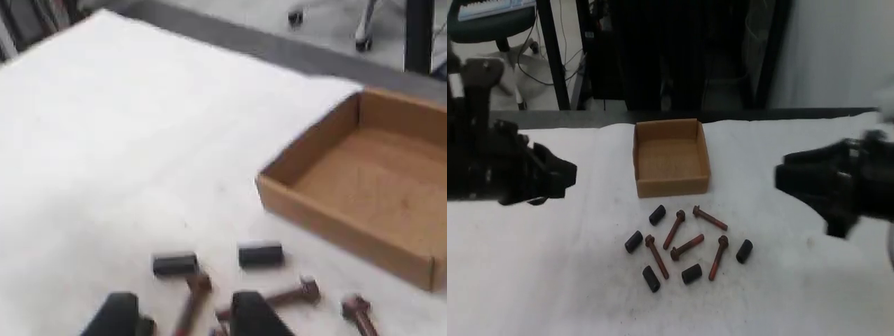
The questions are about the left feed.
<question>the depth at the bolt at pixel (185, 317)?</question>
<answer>40.7cm.</answer>
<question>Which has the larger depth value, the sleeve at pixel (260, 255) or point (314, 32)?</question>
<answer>Point (314, 32).</answer>
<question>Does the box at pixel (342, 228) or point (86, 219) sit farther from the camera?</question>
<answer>Point (86, 219).</answer>
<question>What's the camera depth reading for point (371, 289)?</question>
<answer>40.5cm.</answer>
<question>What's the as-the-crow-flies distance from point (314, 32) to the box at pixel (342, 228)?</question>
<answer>176.9cm.</answer>
